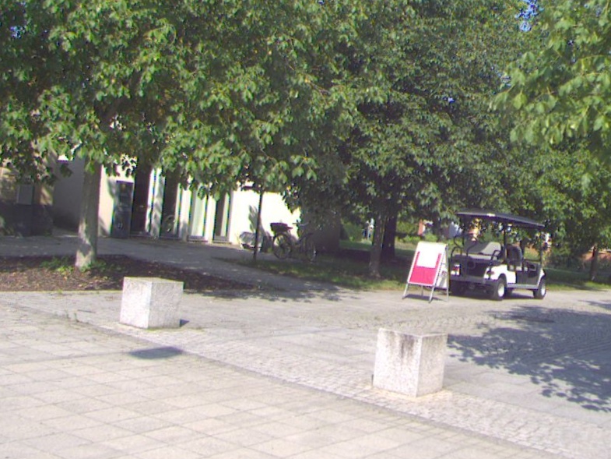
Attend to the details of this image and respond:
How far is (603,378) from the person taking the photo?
320 inches

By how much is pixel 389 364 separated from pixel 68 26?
6136 millimetres

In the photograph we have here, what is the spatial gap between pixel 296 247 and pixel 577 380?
48.6ft

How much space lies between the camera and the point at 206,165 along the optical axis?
1032 centimetres

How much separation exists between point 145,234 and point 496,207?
1109 centimetres

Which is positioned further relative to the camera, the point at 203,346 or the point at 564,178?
the point at 564,178

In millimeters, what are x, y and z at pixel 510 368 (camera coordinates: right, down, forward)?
(2278, 1473, 8226)

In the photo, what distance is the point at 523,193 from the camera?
73.1ft

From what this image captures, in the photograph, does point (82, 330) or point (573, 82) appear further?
point (82, 330)

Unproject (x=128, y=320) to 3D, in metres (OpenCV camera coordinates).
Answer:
(-1.90, 0.97, 8.83)

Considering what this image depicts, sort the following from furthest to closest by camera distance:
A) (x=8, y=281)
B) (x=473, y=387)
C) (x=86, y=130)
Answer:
(x=8, y=281) → (x=86, y=130) → (x=473, y=387)

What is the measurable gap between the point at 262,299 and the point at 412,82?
21.8 ft

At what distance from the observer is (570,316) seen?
1465cm

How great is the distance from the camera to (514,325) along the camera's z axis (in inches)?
481

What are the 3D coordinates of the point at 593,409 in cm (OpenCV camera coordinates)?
(257, 155, 652)

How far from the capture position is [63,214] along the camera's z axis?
72.4 feet

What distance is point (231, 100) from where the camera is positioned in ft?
39.6

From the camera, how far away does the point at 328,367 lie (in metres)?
7.51

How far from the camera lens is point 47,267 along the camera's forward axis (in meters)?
13.1

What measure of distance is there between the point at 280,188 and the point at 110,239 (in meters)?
11.4

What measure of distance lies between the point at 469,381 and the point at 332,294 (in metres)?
7.74

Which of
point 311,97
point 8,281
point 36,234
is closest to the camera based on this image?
point 311,97

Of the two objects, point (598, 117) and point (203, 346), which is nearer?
point (598, 117)
